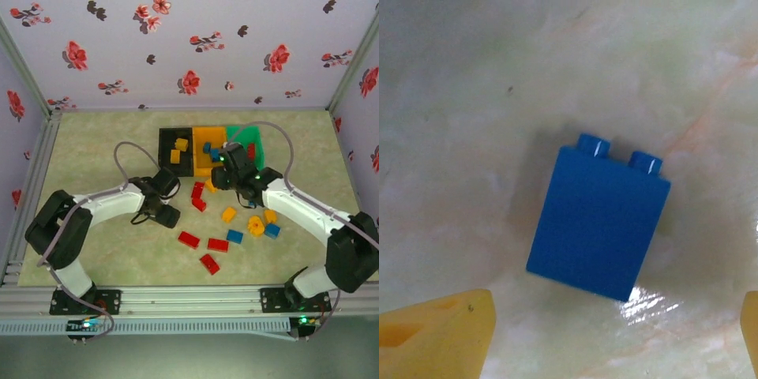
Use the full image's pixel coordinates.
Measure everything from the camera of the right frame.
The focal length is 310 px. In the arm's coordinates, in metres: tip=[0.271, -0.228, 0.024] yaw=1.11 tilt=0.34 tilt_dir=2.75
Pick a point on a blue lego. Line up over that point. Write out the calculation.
Blue lego: pixel (598, 220)
Going straight down, the gripper lands at: (617, 286)
Offset right in the picture ≈ -0.004 m
Offset up in the picture ≈ 0.022 m
Picture right, in the arm's axes = (cos(yaw), sin(yaw)) = (cos(1.11), sin(1.11)) = (0.445, 0.896)
Picture up, in the arm's axes = (-sin(yaw), cos(yaw)) = (-0.896, 0.445)
Move = offset right * picture right + offset up * picture up = -0.004 * (0.445, 0.896) + 0.022 * (-0.896, 0.445) = (-0.021, 0.006) m
Goal = tip + move = (0.271, -0.228) + (-0.021, 0.006) = (0.250, -0.222) m
Length of the move = sqrt((-0.021)^2 + 0.006^2) = 0.022 m
Lined up to begin with (within 0.02 m)? 0.022 >= 0.02, so no
